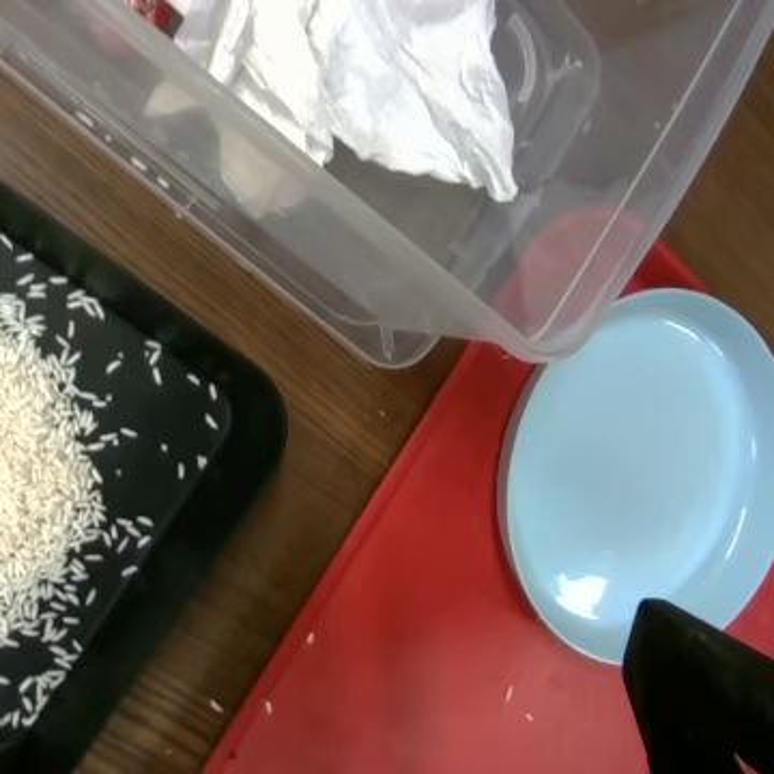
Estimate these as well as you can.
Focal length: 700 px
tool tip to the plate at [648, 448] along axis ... 9.3 inches
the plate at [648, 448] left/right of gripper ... right
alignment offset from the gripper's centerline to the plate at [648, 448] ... right 7.2 inches / down 4.4 inches
